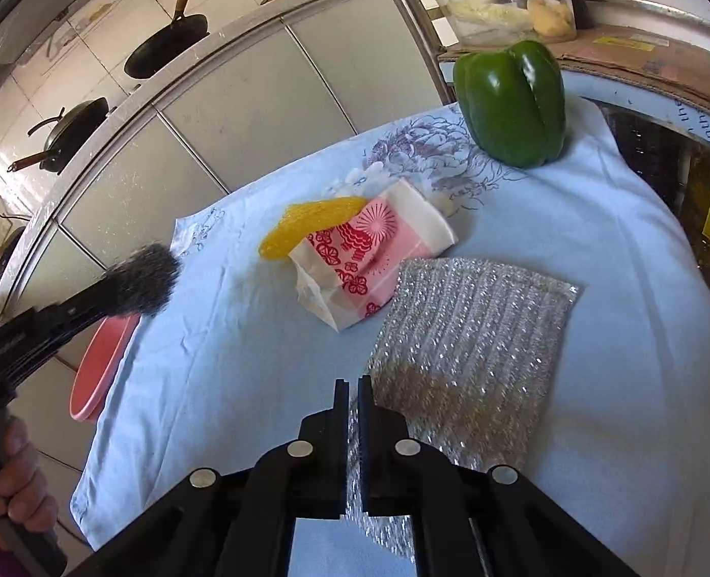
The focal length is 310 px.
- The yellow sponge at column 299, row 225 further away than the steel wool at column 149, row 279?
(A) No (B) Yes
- (B) Yes
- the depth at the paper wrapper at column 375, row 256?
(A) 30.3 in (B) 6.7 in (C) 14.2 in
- (B) 6.7 in
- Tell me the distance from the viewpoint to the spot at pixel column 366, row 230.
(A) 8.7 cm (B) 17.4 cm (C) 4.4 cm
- (B) 17.4 cm
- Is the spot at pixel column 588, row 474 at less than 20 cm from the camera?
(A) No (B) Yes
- (B) Yes
